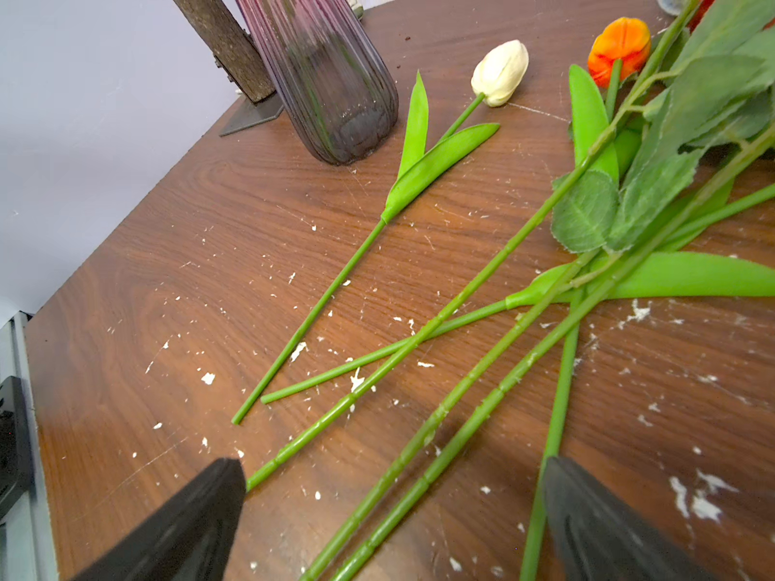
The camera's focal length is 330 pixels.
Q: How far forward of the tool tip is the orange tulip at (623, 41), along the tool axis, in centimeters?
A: Approx. 18.1 centimeters.
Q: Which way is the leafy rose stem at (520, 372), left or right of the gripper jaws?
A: Right, that's it.
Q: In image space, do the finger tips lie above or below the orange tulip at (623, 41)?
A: The finger tips appear below the orange tulip at (623, 41) in the 2D image.
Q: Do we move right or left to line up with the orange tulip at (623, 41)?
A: Right, as far as I can tell.
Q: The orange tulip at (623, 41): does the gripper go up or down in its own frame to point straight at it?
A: The gripper should go up.
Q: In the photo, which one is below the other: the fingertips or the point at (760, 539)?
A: The point at (760, 539) appears below the fingertips in the photo.
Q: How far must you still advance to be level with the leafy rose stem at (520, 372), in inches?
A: 2.2 inches from the fingertips.
